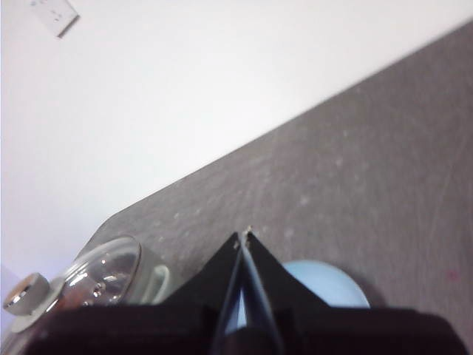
How much should the claw move across and up or down to aim at the plate located at 325,284? -> 9.0 cm to the right; 16.6 cm down
Please estimate how far the plate located at 325,284 lies ahead of the gripper tips along its pointing axis. -> 17.8 cm
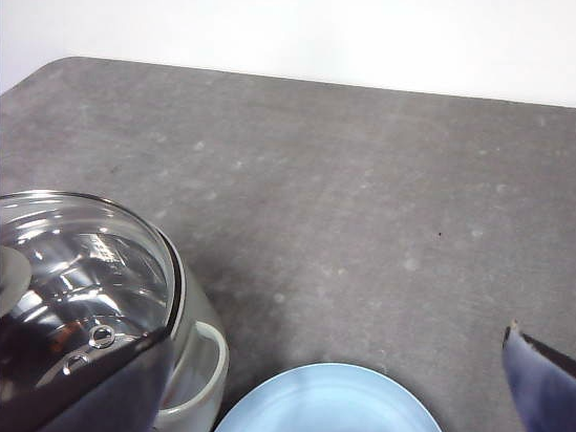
How much should the claw move across and up or down to aim at the plate located at 320,413? -> 1.6 cm to the left; 20.6 cm down
Please estimate how far the plate located at 320,413 lies ahead of the gripper tips along its pointing axis. -> 21.1 cm
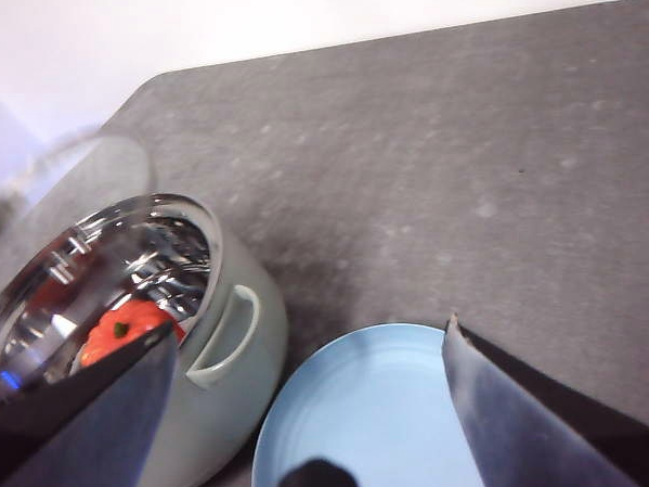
Please estimate how far the pumpkin located at 121,330 lies ahead of the gripper tips along its pointing axis. -> 22.0 cm
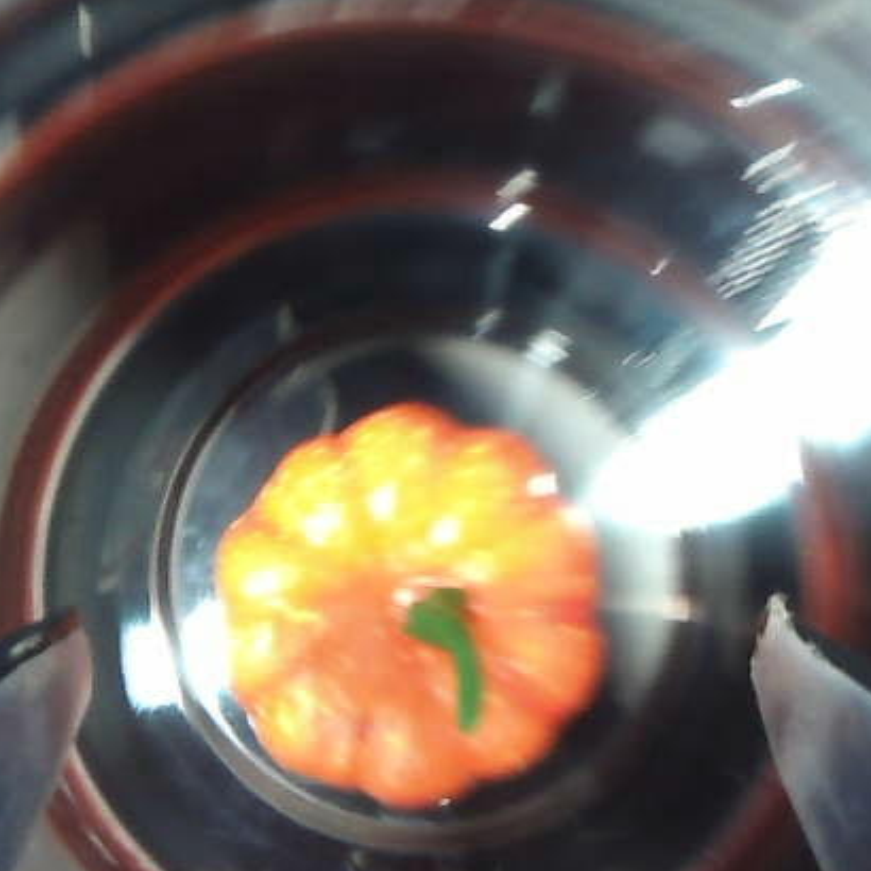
Please estimate how far the pumpkin located at 408,604 lies ahead of the gripper tips along its pointing axis. -> 5.3 cm
